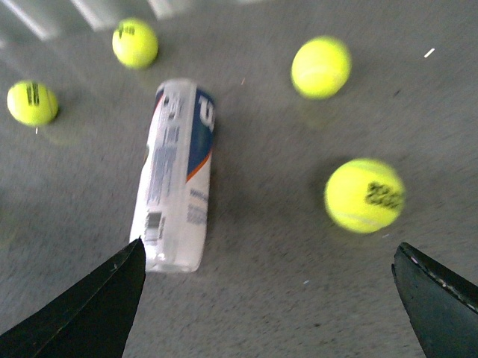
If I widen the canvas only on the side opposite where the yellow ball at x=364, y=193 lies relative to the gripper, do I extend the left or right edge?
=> left
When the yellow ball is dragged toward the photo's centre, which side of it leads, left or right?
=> left
